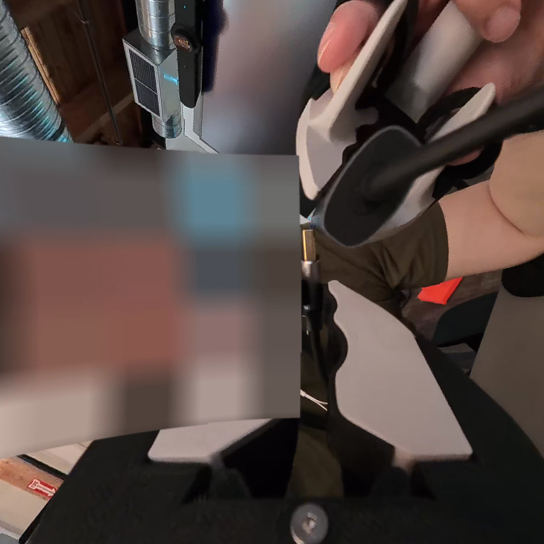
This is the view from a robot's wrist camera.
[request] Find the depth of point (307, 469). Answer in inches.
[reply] 13.8 inches.
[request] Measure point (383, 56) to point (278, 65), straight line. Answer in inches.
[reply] 68.1 inches.
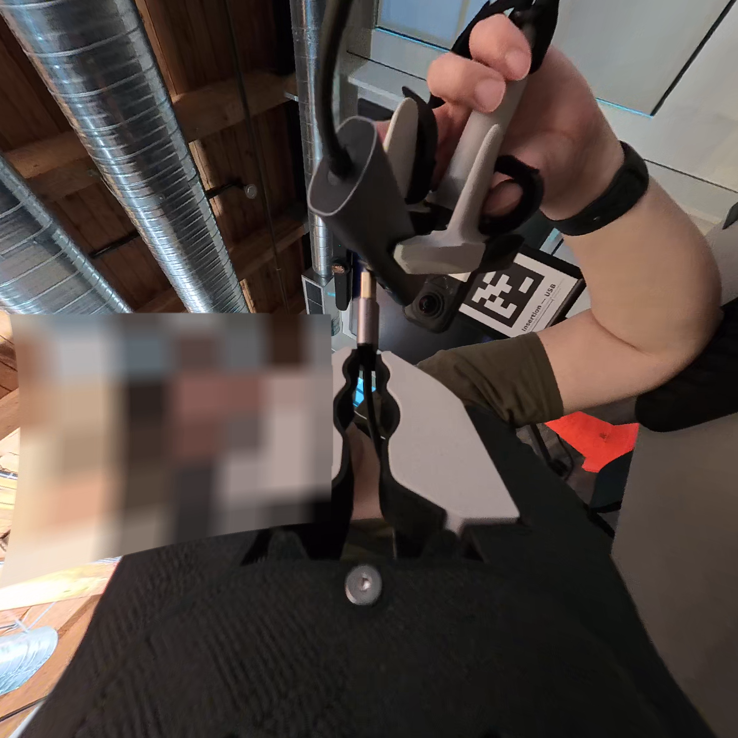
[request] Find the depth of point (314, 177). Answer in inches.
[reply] 3.6 inches.
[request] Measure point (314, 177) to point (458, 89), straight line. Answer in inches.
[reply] 4.6 inches.
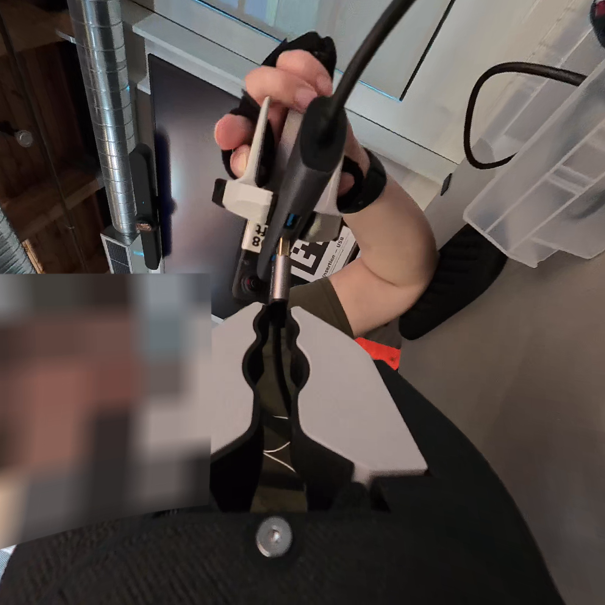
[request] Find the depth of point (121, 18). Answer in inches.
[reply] 82.5 inches.
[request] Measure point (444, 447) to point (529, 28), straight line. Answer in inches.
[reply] 112.3 inches.
